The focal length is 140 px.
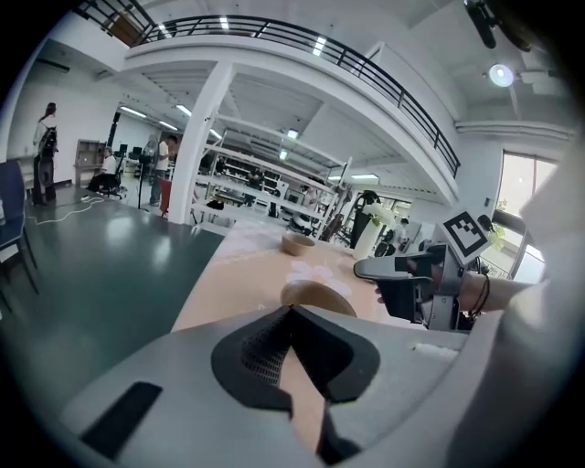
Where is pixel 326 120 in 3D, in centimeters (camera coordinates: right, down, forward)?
(73.7, -230.8, 223.3)

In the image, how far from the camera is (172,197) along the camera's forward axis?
1486mm

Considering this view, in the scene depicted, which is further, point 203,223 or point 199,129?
point 203,223

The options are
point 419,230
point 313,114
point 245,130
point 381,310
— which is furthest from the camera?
point 419,230

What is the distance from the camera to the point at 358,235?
102.2 centimetres

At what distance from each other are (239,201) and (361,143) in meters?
2.992

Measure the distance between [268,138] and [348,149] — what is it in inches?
93.89

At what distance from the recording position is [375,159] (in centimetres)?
291.9

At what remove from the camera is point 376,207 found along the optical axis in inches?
20.09

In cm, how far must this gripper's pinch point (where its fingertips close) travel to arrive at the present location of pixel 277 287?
16.5

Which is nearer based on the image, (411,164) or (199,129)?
(199,129)

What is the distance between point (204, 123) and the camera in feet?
4.110

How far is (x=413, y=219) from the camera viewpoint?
323.9 cm

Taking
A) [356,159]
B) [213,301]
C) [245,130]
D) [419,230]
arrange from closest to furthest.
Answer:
[213,301], [245,130], [419,230], [356,159]

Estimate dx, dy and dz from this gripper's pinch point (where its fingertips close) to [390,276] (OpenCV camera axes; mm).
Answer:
(124, 0, 44)

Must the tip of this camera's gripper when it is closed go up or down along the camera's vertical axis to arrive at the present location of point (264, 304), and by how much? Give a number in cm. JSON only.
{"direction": "down", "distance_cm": 6.0}

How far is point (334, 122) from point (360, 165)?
66.79 inches

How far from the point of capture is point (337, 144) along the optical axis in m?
3.086

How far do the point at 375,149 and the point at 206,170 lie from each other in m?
6.530

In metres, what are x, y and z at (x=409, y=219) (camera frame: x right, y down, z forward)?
(3.456, -0.466, 3.237)

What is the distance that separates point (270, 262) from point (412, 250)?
13.296ft

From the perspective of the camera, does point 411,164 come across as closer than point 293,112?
Yes

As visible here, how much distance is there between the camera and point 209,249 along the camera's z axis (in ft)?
4.841

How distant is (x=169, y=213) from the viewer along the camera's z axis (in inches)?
61.23

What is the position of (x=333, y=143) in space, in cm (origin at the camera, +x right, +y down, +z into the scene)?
(113.4, -240.9, 314.2)

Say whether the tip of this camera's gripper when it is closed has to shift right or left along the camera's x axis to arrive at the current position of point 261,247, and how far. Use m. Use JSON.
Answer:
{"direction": "left", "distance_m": 0.090}

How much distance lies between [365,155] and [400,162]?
1.055 meters
